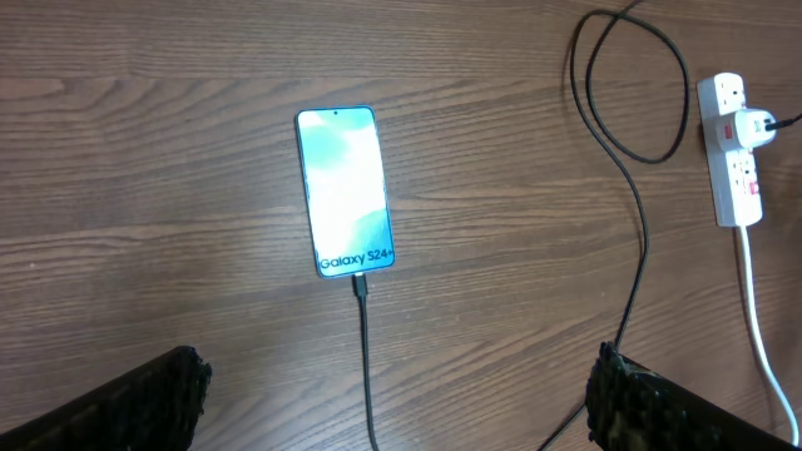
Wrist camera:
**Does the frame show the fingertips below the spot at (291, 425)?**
no

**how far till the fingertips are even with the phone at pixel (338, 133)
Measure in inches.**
about 12.3 inches

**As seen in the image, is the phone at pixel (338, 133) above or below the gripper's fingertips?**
above

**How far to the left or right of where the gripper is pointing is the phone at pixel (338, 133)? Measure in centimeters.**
5.9 centimeters to the left

